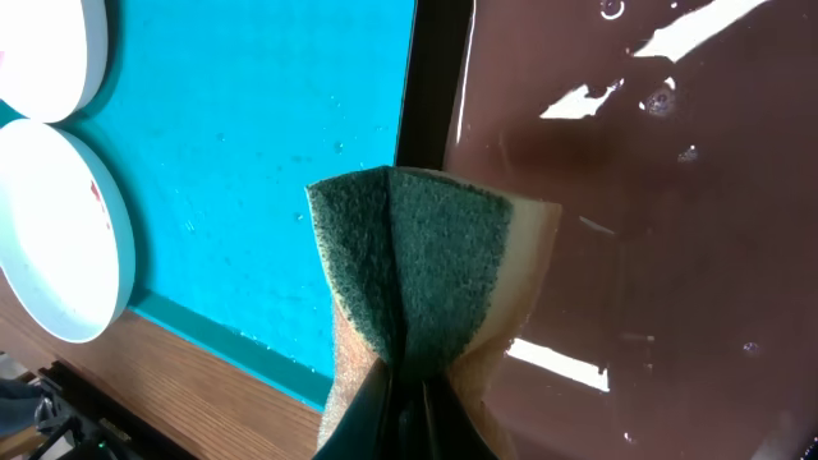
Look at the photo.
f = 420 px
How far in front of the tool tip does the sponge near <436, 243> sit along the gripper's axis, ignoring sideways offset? 8 millimeters ahead.
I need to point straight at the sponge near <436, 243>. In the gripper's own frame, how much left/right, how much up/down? Go 7 millimeters to the right and 31 millimeters up.
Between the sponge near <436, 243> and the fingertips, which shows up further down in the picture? The fingertips are further down in the picture.
